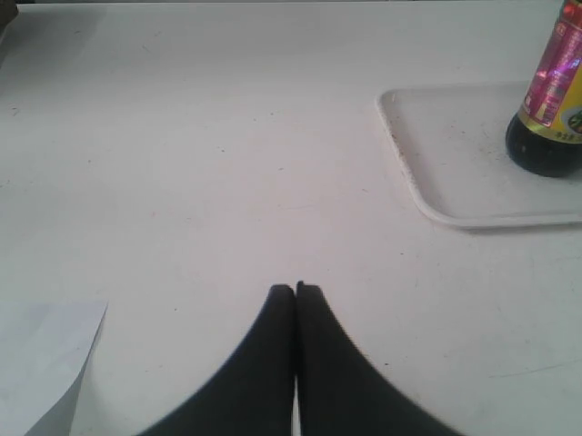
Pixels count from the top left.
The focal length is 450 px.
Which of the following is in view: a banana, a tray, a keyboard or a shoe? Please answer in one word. Tray
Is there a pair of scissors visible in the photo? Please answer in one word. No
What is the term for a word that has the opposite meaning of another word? A word that has the opposite meaning of another word is called an antonym.
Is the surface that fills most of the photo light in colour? Yes, the surface is light in colour.
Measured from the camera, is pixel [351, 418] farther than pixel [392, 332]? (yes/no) no
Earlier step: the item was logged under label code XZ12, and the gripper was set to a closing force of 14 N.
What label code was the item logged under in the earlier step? The item was logged under label code XZ12.
